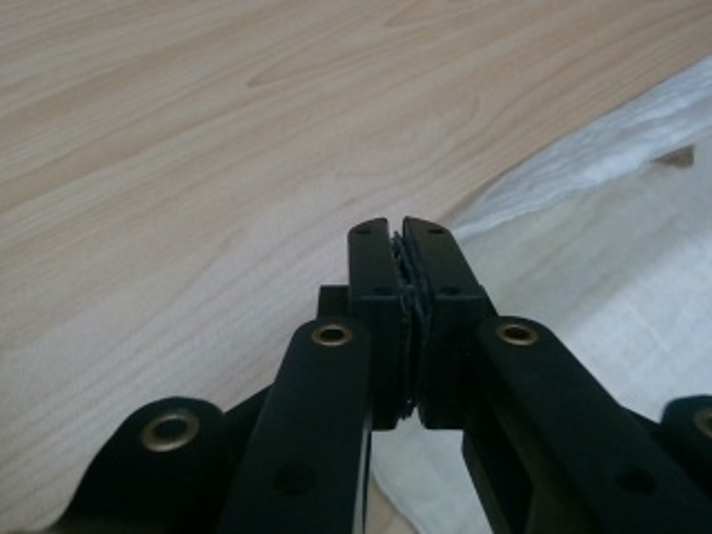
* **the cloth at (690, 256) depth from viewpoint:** 19.1 cm
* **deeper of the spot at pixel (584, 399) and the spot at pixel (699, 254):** the spot at pixel (699, 254)
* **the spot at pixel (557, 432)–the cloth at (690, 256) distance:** 17.7 cm
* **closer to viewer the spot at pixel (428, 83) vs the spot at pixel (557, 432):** the spot at pixel (557, 432)
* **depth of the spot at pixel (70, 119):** 20.2 cm
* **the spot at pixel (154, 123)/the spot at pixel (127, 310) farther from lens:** the spot at pixel (154, 123)
